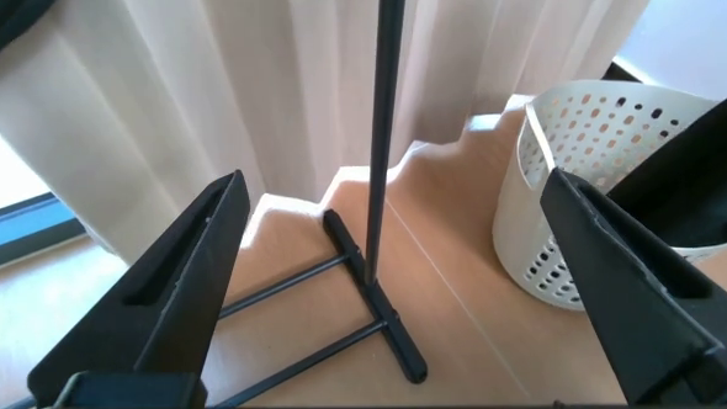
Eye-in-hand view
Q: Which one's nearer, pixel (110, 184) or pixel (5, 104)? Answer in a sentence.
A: Looking at pixel (110, 184) and pixel (5, 104), what sits nearer the lens is pixel (5, 104).
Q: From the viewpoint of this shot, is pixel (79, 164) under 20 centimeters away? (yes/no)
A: No
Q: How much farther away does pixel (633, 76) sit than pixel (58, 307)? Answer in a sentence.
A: From the camera, pixel (633, 76) is more distant than pixel (58, 307) by 33.4 centimeters.
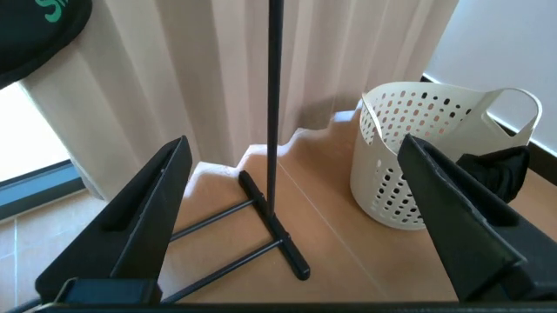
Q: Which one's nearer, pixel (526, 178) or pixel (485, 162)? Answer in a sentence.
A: Looking at pixel (526, 178) and pixel (485, 162), what sits nearer the lens is pixel (485, 162).
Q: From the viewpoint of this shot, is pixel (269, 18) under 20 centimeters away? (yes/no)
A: No
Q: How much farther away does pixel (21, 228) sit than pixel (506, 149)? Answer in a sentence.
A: From the camera, pixel (21, 228) is more distant than pixel (506, 149) by 14.8 centimeters.
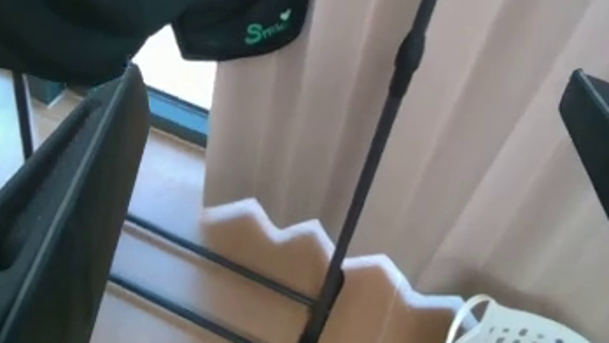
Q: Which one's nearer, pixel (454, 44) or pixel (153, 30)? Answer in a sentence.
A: Looking at pixel (454, 44) and pixel (153, 30), what sits nearer the lens is pixel (153, 30).
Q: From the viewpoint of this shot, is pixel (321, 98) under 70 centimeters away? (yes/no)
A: No
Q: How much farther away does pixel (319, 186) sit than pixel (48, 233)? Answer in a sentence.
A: From the camera, pixel (319, 186) is more distant than pixel (48, 233) by 133.2 centimeters.
